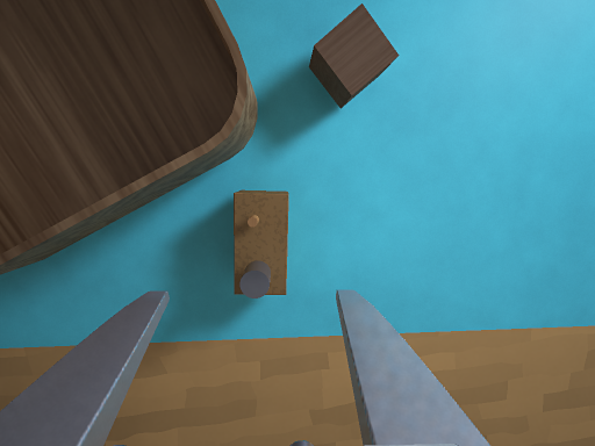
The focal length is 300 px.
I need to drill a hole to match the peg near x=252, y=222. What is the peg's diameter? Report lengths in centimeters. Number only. 0.6
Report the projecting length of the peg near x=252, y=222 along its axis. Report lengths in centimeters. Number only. 1.0
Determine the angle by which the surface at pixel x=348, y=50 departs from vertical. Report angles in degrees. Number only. 90
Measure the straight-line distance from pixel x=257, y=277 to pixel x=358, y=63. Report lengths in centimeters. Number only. 13.0
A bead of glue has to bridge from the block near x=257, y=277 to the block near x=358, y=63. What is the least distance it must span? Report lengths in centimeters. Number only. 6.5
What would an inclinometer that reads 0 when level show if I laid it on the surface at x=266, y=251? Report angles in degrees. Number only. 0
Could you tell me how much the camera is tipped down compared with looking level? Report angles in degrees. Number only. 81
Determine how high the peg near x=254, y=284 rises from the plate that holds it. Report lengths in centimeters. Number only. 1.9
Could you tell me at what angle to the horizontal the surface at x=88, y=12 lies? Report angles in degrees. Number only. 0
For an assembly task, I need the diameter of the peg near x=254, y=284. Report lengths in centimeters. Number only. 1.6
